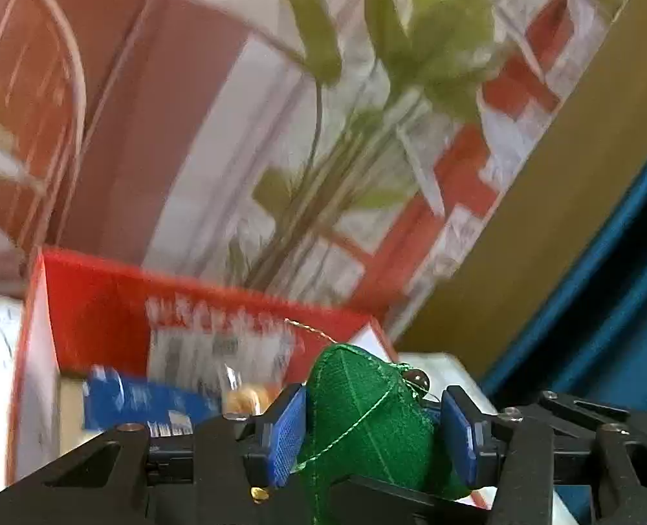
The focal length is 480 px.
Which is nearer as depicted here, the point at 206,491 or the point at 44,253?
the point at 206,491

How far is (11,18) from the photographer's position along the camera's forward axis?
0.322 meters

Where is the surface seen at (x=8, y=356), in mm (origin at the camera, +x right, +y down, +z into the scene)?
(-277, 78, 348)

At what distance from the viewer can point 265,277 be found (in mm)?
612

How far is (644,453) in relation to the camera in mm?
74

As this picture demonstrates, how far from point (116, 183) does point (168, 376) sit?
0.680 ft

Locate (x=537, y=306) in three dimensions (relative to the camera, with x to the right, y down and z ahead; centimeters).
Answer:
(37.2, 7.6, 77.7)

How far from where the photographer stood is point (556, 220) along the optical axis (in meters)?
0.667

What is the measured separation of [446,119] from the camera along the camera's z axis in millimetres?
526

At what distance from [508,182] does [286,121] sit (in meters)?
0.298

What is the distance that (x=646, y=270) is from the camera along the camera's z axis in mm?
657

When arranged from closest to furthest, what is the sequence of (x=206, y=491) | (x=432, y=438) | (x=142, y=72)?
(x=206, y=491) → (x=432, y=438) → (x=142, y=72)

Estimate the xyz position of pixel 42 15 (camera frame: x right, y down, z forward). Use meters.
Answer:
(-0.256, -0.219, 0.333)

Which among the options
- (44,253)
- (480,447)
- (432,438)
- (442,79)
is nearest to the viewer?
(480,447)

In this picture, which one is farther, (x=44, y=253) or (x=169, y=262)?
(x=169, y=262)

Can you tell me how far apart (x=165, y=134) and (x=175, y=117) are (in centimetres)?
2.0

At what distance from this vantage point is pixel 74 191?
445 mm

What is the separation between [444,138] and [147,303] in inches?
14.95

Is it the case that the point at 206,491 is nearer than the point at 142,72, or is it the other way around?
the point at 206,491

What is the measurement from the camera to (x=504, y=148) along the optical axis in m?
0.559

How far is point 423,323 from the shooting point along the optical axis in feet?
2.310

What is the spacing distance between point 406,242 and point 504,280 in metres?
0.204

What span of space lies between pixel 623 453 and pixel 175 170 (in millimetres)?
476
